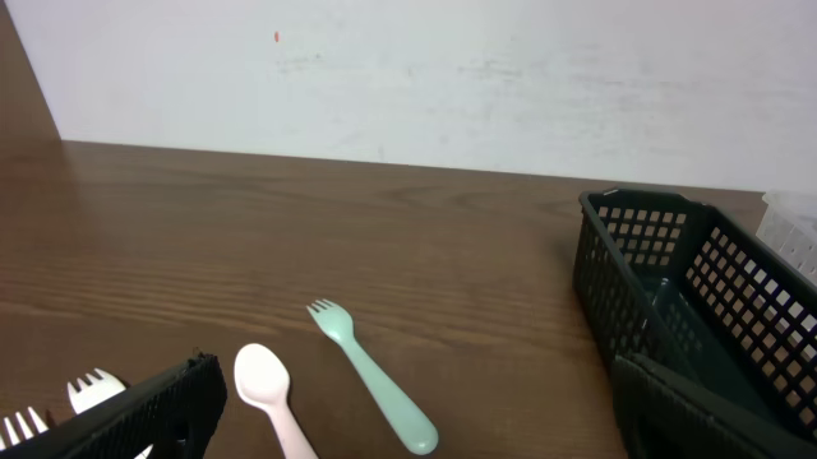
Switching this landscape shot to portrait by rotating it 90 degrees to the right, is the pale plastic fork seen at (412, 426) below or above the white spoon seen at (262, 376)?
below
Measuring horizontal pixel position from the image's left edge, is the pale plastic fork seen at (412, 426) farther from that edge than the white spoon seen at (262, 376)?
yes
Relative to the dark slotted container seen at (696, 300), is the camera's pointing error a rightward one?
no
